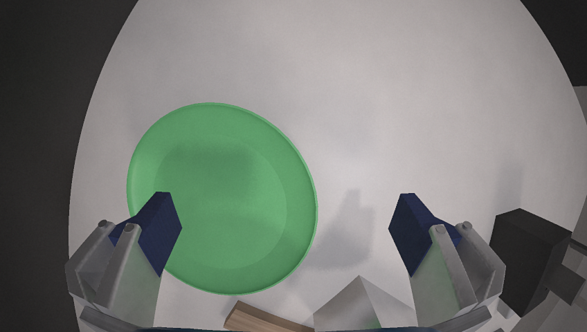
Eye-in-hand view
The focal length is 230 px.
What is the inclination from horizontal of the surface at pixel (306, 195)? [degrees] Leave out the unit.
28
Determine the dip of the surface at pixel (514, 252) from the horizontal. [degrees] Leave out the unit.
90
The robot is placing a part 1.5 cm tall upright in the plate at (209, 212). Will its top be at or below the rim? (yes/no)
no
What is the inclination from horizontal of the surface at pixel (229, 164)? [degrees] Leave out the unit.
0
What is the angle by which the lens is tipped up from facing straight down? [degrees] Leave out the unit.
10
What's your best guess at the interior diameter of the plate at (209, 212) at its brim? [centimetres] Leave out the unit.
13.6
